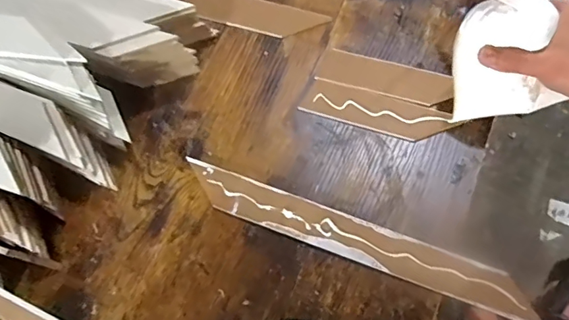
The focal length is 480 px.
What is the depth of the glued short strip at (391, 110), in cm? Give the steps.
Edge pixels: (311, 84), (459, 125)
Actual size ≈ 16.1 cm
Size in pixels = √((459 − 311)² + (125 − 84)²) = 154 px
Depth = focal length × actual size / size in pixels = 480 × 16.1 / 154 = 50.2 cm
